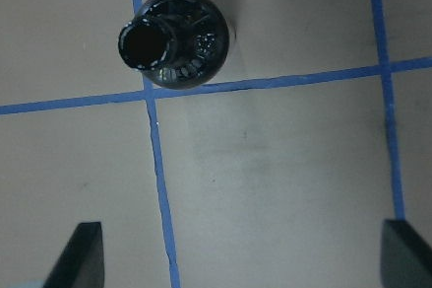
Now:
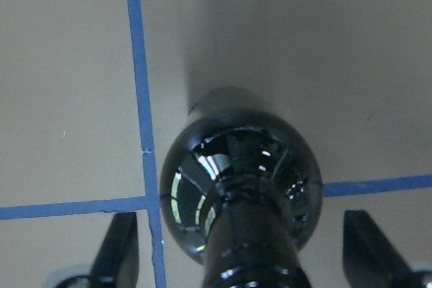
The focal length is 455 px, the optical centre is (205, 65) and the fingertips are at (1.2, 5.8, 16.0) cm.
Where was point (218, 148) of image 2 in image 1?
[162, 11]
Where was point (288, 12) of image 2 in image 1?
out of view
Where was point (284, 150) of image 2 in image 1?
[206, 15]
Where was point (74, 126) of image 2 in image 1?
[91, 40]
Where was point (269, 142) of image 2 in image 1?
[197, 9]
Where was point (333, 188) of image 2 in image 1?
[282, 80]
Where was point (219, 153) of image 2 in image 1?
[162, 13]
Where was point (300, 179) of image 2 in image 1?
[212, 32]
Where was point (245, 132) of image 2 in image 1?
[181, 1]
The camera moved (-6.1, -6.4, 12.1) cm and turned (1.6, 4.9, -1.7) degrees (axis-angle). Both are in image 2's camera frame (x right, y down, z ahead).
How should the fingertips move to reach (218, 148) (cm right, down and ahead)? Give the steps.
Same point in image 1: (162, 11)
Lens distortion: small
Corrected for the turn = (162, 11) rotated by (-1.6, -4.9, 1.7) degrees = (124, 21)
Parallax in y = 21 − 148 = -127 px
Pixels from centre = 21 − 65 = -44 px
Depth = (focal length × move down − pixels from centre × move ahead) / parallax = (455 × (-6.4) − (-44) × 12.1) / (-127) = (-2912 − (-532.4)) / (-127) = -2379.6 / (-127) = 18.7 cm
Right of the camera = (x − centre x) × depth / focal length = (218 − 205) × 18.7 / 455 = 0.5 cm
Down from the camera = (y − centre y) × depth / focal length = (148 − 65) × 18.7 / 455 = 3.4 cm
From the fingertips = (right, down, depth) − fingertips = (0.5, 3.4, 18.7) − (1.2, 5.8, 16.0) = (-0.7, -2.4, 2.7) cm
Between the fingers? no
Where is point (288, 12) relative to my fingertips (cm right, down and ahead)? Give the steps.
Same point in image 1: out of view, so can't triangulate
Depth ≈ 34.6 cm
Right of the camera = (x − centre x) × depth / focal length = (288 − 205) × 34.6 / 455 = 6.3 cm
Down from the camera = (y − centre y) × depth / focal length = (12 − 65) × 34.6 / 455 = -4.0 cm
From the fingertips = (right, down, depth) − fingertips = (6.3, -4.0, 34.6) − (1.2, 5.8, 16.0) = (5.1, -9.8, 18.6) cm
Between the fingers? no
